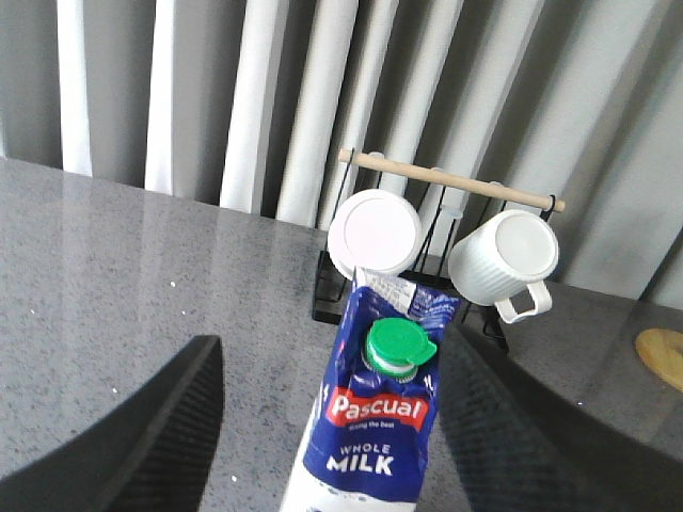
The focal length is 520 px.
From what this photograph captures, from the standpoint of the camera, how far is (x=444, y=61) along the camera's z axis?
666mm

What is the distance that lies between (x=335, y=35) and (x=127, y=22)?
265 millimetres

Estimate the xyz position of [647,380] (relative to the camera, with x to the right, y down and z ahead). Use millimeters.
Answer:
(367, 178, 634)

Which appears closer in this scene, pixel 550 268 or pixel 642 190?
pixel 550 268

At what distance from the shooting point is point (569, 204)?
752mm

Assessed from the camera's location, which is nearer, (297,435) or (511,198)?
(297,435)

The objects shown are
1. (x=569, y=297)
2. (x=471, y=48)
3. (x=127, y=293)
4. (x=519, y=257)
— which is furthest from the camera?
(x=569, y=297)

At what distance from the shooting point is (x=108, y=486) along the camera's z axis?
2.52 inches

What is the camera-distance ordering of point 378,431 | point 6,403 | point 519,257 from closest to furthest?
point 378,431 → point 6,403 → point 519,257

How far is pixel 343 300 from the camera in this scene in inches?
24.39

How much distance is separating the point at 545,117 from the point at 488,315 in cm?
26.4

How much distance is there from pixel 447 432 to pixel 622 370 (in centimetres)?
63.0

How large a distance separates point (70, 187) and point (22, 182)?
5.7 centimetres

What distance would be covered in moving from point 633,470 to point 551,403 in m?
0.017

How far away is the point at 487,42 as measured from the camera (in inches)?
25.08

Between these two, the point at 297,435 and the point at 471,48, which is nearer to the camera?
the point at 297,435

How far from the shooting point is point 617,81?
2.080 ft

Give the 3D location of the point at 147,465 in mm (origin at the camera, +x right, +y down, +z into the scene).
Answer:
(-26, 32, 72)

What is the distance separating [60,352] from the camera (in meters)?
0.467

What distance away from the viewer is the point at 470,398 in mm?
98

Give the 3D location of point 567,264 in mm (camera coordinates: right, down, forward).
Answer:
(342, 48, 801)

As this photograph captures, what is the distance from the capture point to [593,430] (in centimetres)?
7.5

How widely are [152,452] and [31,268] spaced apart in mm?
568
